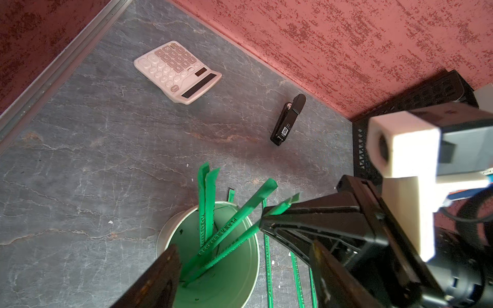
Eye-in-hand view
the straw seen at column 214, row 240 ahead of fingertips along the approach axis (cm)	8.3
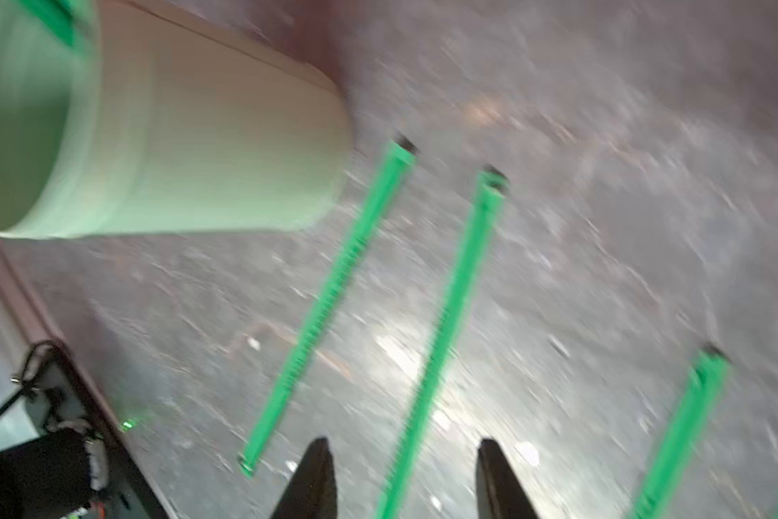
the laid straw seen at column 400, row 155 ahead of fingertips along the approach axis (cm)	19.8
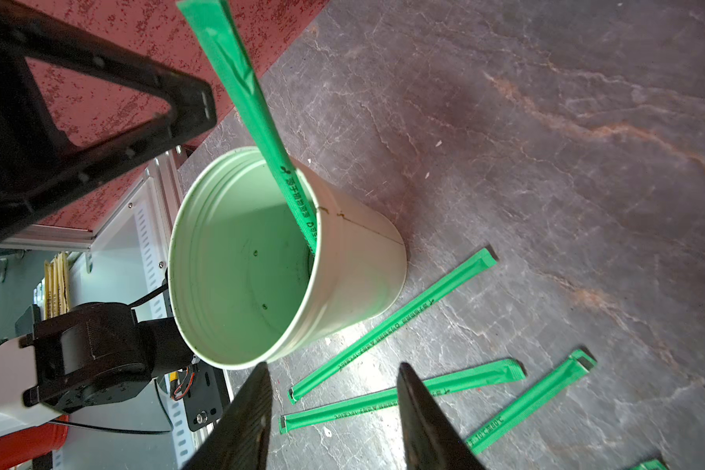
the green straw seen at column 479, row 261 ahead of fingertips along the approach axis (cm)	11.9
